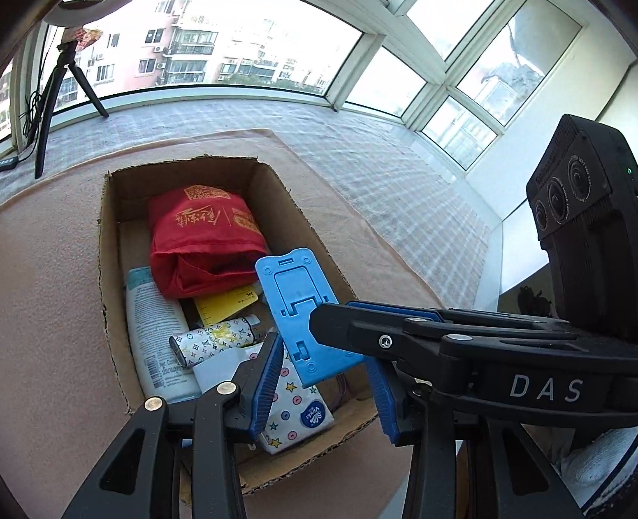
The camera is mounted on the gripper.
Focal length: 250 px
Prompt: Quick one: the white bottle at (154, 322) or the red bag at (198, 235), which is farther out from the camera?
Response: Probably the red bag.

Prompt: Which is further off, the patterned tube at (216, 338) or pixel (278, 310)?
Response: That would be the patterned tube at (216, 338).

Prompt: Could you estimate how far the tissue pack at (297, 407) is from the camera?
Response: The tissue pack at (297, 407) sits about 15.0 cm away.

Prompt: Which is farther from the spot the photo was taken from, pixel (409, 198) or pixel (324, 390)?
Response: Pixel (409, 198), it's more distant.

Prompt: Depth estimate for pixel (418, 351), please.
Response: It's about 6.4 cm away.

